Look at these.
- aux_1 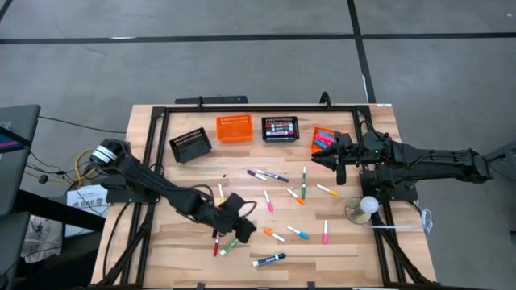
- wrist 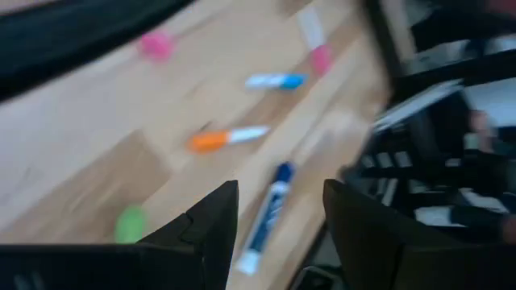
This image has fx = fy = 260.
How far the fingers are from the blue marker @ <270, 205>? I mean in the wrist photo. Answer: I'd put it at 161 millimeters.
